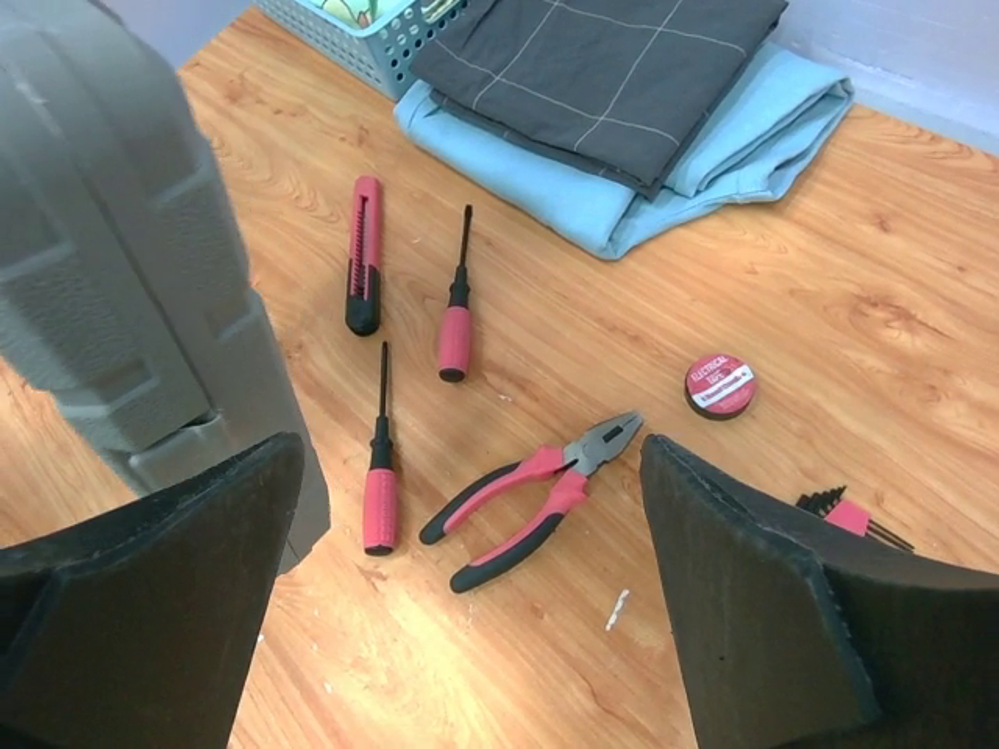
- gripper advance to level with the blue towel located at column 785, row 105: 13.8 inches.
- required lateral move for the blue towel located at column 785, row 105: Right.
